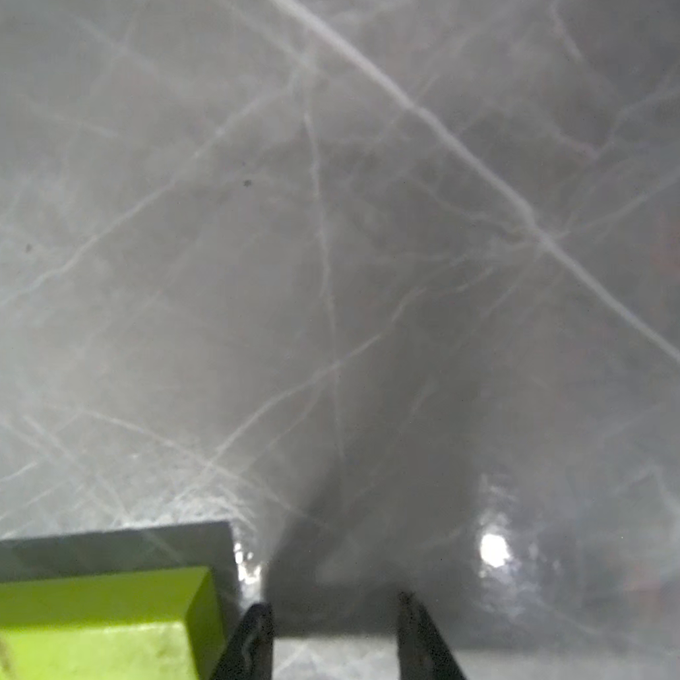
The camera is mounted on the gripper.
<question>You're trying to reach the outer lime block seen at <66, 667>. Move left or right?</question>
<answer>left</answer>
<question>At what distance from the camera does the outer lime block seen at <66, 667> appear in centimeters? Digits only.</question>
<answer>8.7</answer>
